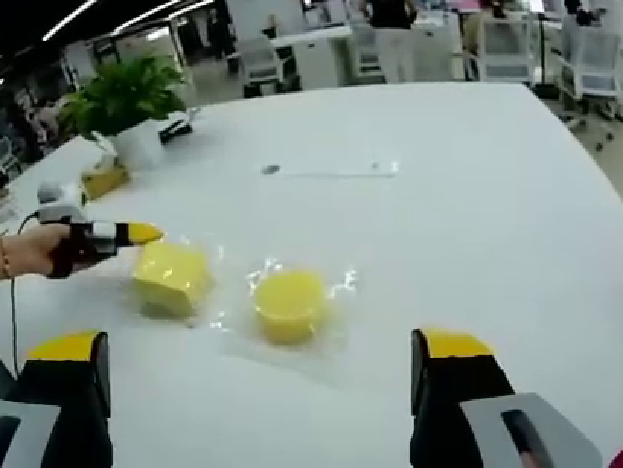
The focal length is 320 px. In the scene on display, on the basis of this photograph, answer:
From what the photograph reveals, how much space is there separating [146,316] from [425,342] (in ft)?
1.266

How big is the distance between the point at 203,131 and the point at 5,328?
2.679 ft

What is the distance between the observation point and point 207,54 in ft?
14.781

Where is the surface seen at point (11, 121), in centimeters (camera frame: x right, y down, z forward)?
(-477.1, -168.9, 324.6)

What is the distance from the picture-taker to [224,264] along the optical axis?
0.444m

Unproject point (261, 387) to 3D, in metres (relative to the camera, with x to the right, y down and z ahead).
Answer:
(-0.044, 0.154, 0.291)

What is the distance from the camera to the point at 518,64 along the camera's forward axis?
6.065ft

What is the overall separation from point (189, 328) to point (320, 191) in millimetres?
313

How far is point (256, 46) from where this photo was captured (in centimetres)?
299.2

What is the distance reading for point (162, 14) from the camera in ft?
12.704

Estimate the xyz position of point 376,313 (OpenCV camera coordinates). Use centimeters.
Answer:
(7.3, 8.7, 34.1)

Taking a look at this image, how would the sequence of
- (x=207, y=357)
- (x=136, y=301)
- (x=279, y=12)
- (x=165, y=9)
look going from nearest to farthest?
(x=207, y=357) → (x=136, y=301) → (x=165, y=9) → (x=279, y=12)

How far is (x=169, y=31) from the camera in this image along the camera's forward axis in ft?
13.367

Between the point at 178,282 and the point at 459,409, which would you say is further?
the point at 178,282

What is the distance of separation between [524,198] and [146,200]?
2.428 ft

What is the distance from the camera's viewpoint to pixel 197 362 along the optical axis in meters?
0.321

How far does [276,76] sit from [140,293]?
3.254 m

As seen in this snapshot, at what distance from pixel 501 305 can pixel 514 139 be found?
0.431 metres

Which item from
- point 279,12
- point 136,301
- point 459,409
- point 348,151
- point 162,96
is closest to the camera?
point 459,409

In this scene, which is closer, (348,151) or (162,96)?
(348,151)

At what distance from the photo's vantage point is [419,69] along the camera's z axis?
2.545 meters

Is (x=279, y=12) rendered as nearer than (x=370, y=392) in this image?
No

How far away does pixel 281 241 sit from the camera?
465mm
